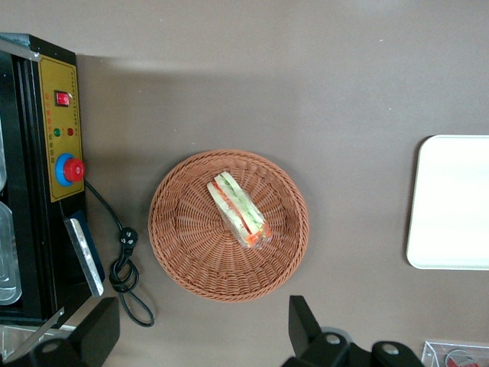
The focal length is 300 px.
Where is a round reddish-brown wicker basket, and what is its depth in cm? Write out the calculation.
Pixel: (183, 245)
Edges: (148, 225), (309, 225)
Size in the image = 309 - 148 = 161 px
Actual size ~ 29.8 cm
Depth = focal length * actual size / size in the image = 300 * 29.8 / 161 = 55.5 cm
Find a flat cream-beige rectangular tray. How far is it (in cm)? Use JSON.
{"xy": [450, 202], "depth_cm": 57.2}
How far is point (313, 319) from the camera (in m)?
0.124
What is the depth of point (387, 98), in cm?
54.3
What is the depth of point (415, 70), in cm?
53.2
